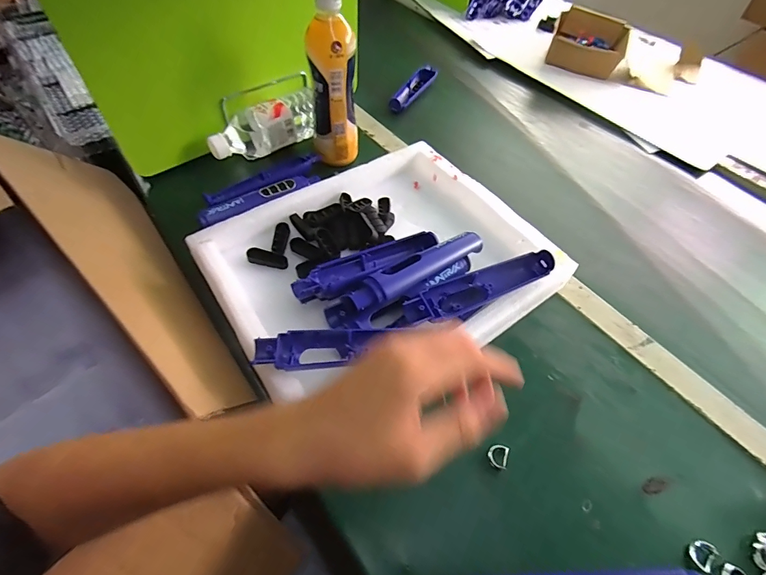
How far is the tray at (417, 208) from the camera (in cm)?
44.0
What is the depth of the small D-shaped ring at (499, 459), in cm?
34.8
